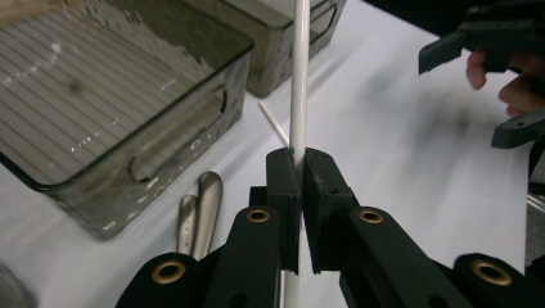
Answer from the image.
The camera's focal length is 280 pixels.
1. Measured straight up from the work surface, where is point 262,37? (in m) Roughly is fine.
0.07 meters
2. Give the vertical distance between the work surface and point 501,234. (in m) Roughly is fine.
0.00 meters
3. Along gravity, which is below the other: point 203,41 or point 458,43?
point 203,41
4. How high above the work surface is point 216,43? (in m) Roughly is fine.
0.06 meters
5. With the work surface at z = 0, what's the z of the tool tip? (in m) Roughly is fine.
0.10 meters
